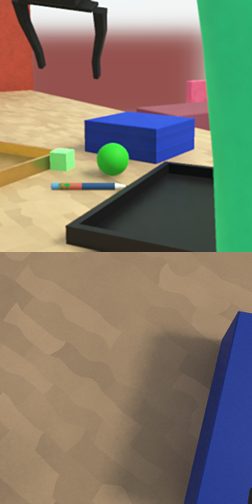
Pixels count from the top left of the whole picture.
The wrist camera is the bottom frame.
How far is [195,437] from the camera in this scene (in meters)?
0.22

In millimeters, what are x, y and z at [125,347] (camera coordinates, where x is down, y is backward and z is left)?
(-21, -239, 0)

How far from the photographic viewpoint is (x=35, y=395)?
23.7cm

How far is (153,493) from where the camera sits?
0.711ft

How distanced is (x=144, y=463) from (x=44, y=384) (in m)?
0.09

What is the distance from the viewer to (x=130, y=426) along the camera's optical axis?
0.23 meters

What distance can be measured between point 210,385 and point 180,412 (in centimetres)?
2.6

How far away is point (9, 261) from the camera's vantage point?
0.26 meters

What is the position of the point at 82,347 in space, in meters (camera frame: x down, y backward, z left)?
(-0.022, -0.241, 0.030)

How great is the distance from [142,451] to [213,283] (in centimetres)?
12.4

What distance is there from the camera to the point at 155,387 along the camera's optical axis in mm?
231

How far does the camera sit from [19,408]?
0.23 m

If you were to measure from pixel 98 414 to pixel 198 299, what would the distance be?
0.10m

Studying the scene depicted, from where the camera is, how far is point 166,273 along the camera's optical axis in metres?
0.25

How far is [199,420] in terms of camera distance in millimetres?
224

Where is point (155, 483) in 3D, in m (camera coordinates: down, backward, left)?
(0.066, -0.218, -0.018)
